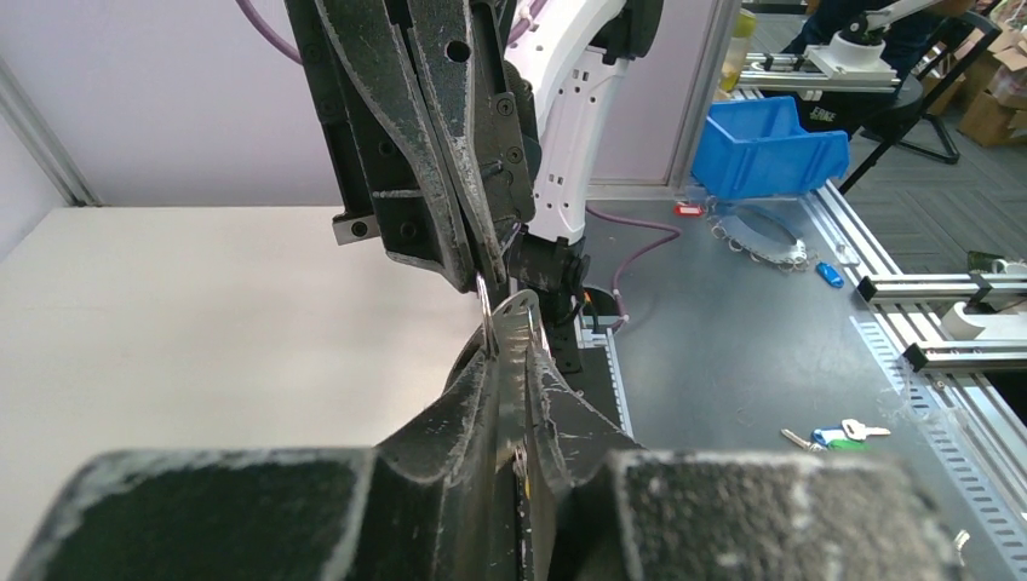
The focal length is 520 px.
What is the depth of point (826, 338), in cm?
68.4
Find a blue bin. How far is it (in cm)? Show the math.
Pixel: (761, 157)
Edge pixels: (696, 152), (847, 141)
Apparent size = √((847 - 696)² + (152 - 141)²) = 151 px
Physical size ≈ 23.9 cm
Depth = focal length × physical size / apparent size = 520 × 23.9 / 151 = 82.3 cm
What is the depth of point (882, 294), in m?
0.72
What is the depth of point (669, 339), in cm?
67.5
